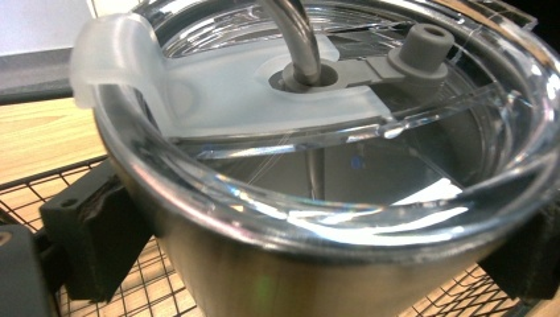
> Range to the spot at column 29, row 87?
1.25 m
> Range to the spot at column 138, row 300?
0.17 m
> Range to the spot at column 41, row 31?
1.27 m
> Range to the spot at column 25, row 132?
0.25 m
